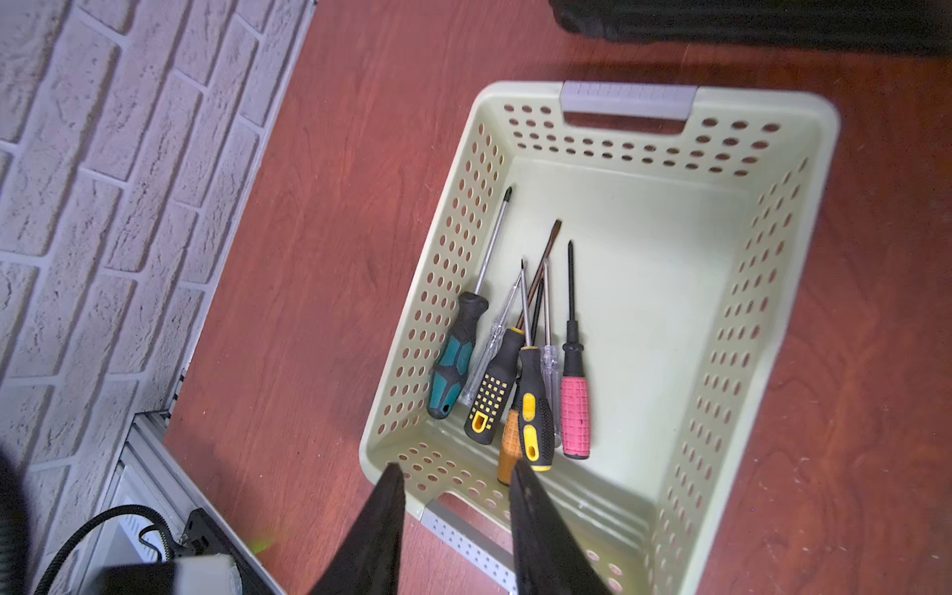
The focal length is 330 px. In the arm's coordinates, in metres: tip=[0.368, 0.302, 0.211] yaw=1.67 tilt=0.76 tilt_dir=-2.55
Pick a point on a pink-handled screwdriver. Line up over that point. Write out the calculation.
Pink-handled screwdriver: at (574, 407)
Going straight down, the gripper lands at: (561, 407)
Offset right in the picture ≈ 0.010 m
Offset up in the picture ≈ 0.001 m
Picture right, in the arm's axes = (cos(yaw), sin(yaw)) = (cos(1.67), sin(1.67)) = (-0.099, 0.995)
Picture up, in the arm's axes = (-sin(yaw), cos(yaw)) = (-0.995, -0.099)
Move = offset right · picture right + offset up · picture up = 0.010 · (-0.099, 0.995) + 0.001 · (-0.995, -0.099) = (-0.002, 0.010) m
Target = tip + move = (0.368, 0.302) + (-0.002, 0.010) = (0.366, 0.312) m
Distance to move = √((-0.002)² + 0.010²) = 0.010 m
Lined up before moving (within 0.02 m)? 0.010 < 0.02, so yes
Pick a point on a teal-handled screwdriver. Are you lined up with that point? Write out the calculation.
Teal-handled screwdriver: at (456, 361)
Going straight down, the gripper lands at: (561, 407)
Offset right in the picture ≈ -0.086 m
Offset up in the picture ≈ 0.033 m
Picture right, in the arm's axes = (cos(yaw), sin(yaw)) = (cos(1.67), sin(1.67)) = (-0.099, 0.995)
Picture up, in the arm's axes = (-sin(yaw), cos(yaw)) = (-0.995, -0.099)
Move = offset right · picture right + offset up · picture up = -0.086 · (-0.099, 0.995) + 0.033 · (-0.995, -0.099) = (-0.024, -0.089) m
Target = tip + move = (0.368, 0.302) + (-0.024, -0.089) = (0.344, 0.213) m
Distance to move = √((-0.024)² + (-0.089)²) = 0.092 m
Lined up (within 0.02 m)? 0.092 ≥ 0.02, so no
